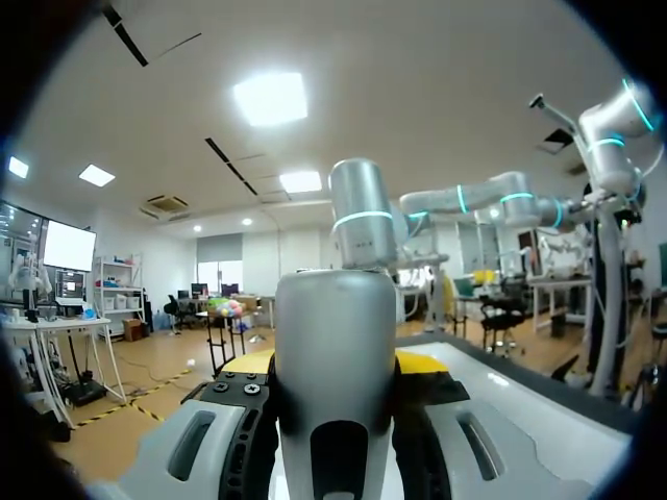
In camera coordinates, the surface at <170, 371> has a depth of 1.8 m.
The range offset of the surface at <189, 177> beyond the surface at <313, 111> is 0.7 m.
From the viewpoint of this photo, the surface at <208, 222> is 4.3 m away.
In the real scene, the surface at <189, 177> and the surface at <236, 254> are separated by 2.7 m, point to point.
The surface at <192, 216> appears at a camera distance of 3.9 m.
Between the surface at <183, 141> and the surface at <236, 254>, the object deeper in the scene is the surface at <236, 254>.
